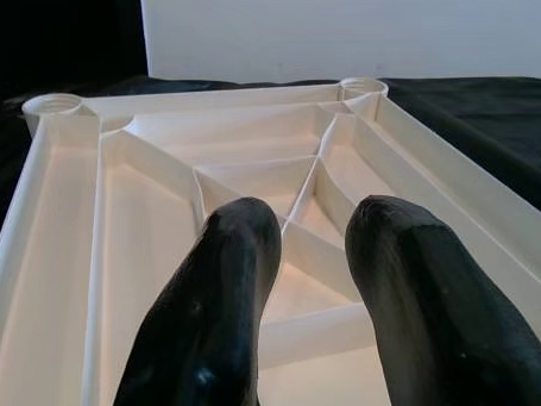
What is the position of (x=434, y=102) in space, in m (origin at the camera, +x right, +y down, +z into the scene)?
(0.206, -0.125, 0.601)

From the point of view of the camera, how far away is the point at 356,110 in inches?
17.53

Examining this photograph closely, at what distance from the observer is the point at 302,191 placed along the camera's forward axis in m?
0.308

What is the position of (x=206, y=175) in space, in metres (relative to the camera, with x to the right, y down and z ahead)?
(-0.041, -0.017, 0.309)

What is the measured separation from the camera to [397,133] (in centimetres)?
40.6

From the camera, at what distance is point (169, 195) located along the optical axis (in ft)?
1.031

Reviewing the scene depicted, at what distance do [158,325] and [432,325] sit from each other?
0.036 m

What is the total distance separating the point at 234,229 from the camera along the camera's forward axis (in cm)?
7.9

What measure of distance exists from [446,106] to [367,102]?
0.186 m

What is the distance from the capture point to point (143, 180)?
0.331 m

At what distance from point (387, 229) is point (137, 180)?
275mm

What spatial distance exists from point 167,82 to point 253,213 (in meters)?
0.603

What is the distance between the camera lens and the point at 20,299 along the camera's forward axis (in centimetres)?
22.5

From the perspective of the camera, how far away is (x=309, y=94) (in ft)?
1.536

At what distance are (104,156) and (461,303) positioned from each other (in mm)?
324

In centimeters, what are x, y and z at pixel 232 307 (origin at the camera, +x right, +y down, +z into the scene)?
(-0.5, 1.4, 6.5)

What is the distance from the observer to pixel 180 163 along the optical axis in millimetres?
318

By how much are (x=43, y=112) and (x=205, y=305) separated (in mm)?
369
